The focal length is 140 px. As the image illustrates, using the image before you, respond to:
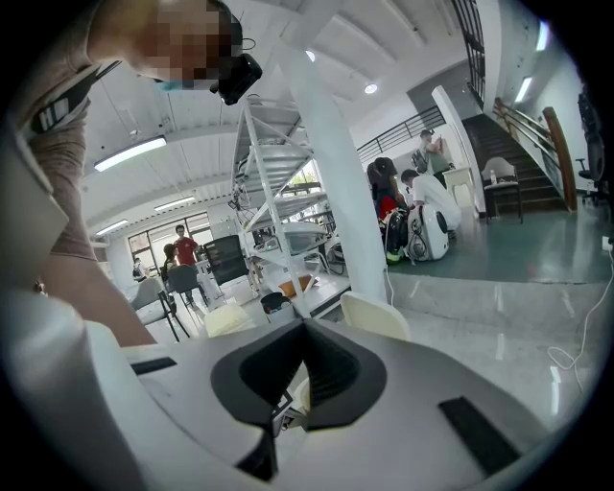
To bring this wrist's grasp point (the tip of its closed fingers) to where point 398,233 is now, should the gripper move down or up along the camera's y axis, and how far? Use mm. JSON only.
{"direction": "up", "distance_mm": 135}

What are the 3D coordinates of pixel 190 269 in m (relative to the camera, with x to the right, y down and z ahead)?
(-1.583, 0.349, 1.687)

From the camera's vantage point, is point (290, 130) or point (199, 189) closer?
point (290, 130)

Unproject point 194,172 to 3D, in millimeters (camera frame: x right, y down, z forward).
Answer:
(-2502, -1649, 2606)

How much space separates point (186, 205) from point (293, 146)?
16.735ft

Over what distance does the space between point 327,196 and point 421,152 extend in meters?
2.25

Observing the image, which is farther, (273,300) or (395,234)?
(273,300)

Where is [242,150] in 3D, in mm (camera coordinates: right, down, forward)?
(-659, -999, 1297)

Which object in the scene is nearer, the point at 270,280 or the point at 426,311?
the point at 426,311

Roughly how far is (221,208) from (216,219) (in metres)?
0.40

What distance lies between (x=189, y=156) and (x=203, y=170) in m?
0.65

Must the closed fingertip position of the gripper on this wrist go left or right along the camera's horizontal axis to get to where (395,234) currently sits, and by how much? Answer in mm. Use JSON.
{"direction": "right", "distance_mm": 666}

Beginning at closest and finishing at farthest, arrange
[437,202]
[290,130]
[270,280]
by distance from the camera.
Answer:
[437,202], [290,130], [270,280]

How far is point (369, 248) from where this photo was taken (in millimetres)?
934

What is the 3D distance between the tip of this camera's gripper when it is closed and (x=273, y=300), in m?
1.18

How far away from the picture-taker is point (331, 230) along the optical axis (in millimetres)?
3943

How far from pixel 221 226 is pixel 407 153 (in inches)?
278.18

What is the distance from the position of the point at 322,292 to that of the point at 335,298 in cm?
14.2

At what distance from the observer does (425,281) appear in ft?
2.34

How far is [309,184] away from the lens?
6152 mm

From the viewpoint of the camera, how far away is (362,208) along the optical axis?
0.92 metres

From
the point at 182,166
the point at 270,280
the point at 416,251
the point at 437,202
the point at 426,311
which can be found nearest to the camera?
the point at 426,311

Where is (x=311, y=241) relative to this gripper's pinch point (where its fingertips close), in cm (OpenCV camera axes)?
(5.3, -7.9, 93.2)

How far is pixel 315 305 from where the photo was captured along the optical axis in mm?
1022

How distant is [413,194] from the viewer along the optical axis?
3.810 ft

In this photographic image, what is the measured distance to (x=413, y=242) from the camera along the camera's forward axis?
2.878 feet

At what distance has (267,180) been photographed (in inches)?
33.24
